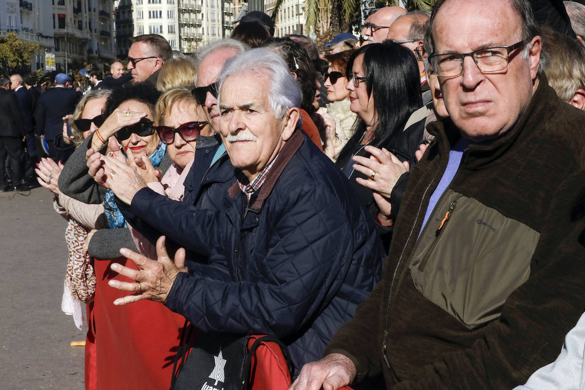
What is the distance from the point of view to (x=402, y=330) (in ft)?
7.56

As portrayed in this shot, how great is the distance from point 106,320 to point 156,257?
50 centimetres

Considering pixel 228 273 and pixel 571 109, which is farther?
pixel 228 273

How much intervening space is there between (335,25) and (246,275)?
13.6 metres

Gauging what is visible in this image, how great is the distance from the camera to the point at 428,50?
2706 millimetres

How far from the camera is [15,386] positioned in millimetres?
5203

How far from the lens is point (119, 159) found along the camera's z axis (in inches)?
147

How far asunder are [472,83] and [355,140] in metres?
2.00

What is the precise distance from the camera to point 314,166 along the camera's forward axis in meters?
2.77

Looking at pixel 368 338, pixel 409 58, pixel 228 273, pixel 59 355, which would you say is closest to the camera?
pixel 368 338

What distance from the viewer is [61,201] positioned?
4799 millimetres

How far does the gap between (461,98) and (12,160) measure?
1459 cm

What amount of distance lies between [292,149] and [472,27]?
34.1 inches

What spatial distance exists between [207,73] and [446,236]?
2.43m

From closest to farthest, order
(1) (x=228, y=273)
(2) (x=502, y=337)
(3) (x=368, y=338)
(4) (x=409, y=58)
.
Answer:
1. (2) (x=502, y=337)
2. (3) (x=368, y=338)
3. (1) (x=228, y=273)
4. (4) (x=409, y=58)

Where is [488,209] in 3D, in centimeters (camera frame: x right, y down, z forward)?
(57, 4, 212)

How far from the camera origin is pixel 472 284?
209 centimetres

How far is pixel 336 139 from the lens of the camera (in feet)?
20.4

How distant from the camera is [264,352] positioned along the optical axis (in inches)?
95.9

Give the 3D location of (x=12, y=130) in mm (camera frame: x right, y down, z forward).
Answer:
(-5898, -1366, 15353)

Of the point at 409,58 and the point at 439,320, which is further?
the point at 409,58

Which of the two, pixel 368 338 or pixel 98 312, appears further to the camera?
pixel 98 312

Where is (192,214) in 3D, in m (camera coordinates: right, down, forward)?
(-0.46, 0.09, 3.35)
